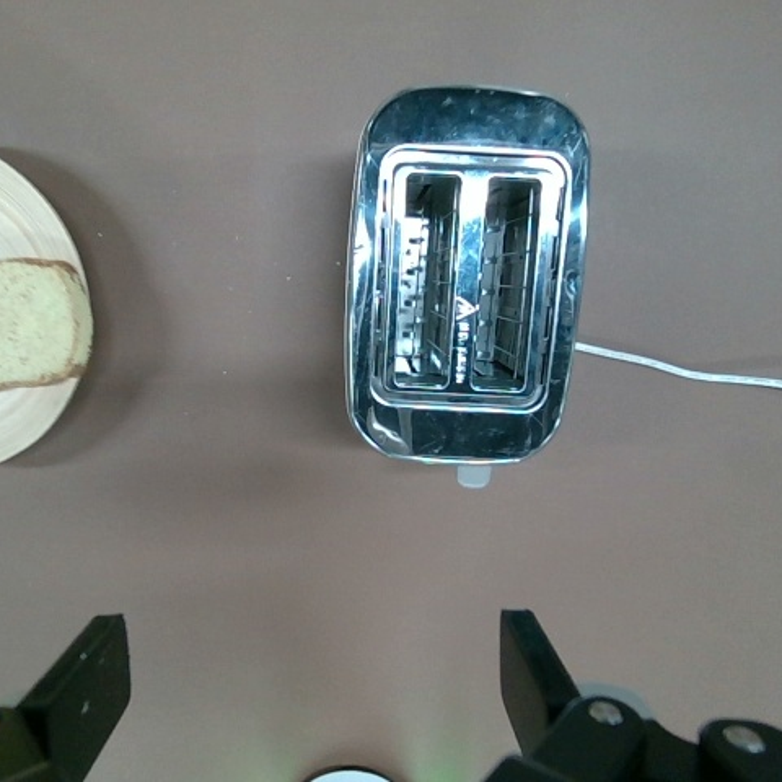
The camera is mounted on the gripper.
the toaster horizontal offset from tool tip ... 88 millimetres right.
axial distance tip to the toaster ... 263 millimetres.
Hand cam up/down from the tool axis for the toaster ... Up.
